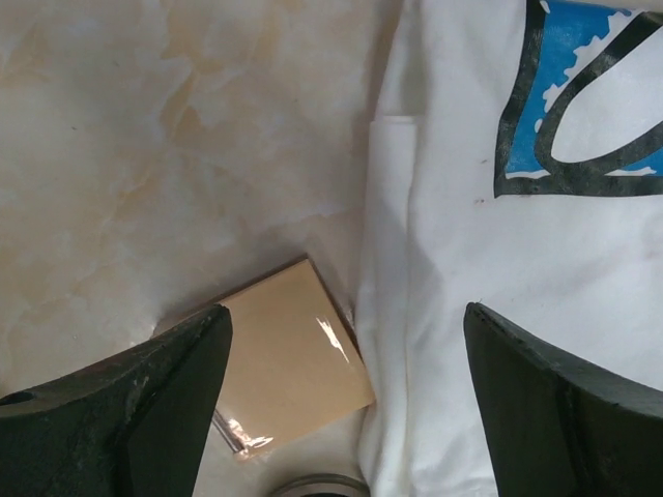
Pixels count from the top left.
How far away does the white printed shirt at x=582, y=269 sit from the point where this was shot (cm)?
16.6
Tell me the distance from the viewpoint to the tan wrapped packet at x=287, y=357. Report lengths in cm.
18.0
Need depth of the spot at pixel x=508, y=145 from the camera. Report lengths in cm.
15.0
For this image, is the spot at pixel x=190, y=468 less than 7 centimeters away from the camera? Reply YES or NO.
NO
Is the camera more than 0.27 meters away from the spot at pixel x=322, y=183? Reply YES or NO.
NO
